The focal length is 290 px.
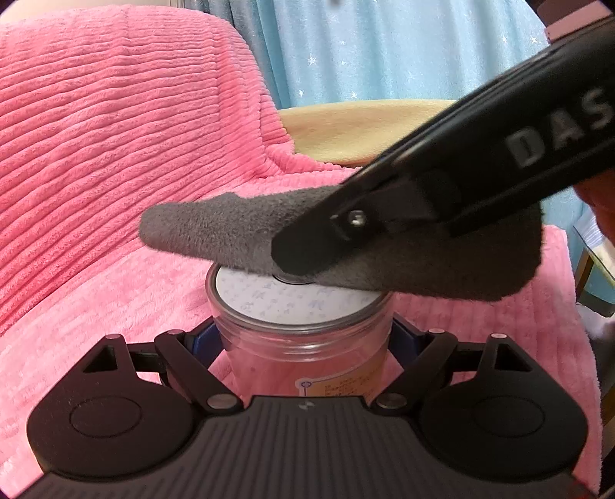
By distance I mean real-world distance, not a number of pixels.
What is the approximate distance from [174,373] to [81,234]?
314 mm

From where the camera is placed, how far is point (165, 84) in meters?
0.34

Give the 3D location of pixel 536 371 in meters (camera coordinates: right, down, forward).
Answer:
(0.067, 0.032, 0.062)

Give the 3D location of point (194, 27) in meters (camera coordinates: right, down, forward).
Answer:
(-0.212, -0.426, 0.358)

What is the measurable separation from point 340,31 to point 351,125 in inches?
9.66

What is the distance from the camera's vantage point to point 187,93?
1.247 ft

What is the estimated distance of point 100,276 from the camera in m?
0.28

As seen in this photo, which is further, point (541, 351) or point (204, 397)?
point (541, 351)

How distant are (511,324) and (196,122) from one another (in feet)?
1.65

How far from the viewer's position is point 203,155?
1.458 ft

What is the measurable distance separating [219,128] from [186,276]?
1.108ft

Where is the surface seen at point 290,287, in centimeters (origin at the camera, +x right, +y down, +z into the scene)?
(-0.8, 0.9, 11.1)

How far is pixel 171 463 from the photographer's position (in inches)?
1.62

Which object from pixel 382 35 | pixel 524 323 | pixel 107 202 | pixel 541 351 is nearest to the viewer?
pixel 541 351

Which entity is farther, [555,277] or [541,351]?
[555,277]

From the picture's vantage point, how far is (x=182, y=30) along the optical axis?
335mm

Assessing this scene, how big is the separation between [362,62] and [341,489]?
2.223ft

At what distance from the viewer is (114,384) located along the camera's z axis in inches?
2.32

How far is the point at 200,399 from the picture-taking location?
6.4cm

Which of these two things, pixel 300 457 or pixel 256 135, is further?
pixel 256 135

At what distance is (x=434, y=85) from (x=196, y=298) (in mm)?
599

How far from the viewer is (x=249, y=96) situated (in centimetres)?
48.9

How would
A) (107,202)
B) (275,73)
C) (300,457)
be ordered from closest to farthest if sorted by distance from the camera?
(300,457), (107,202), (275,73)
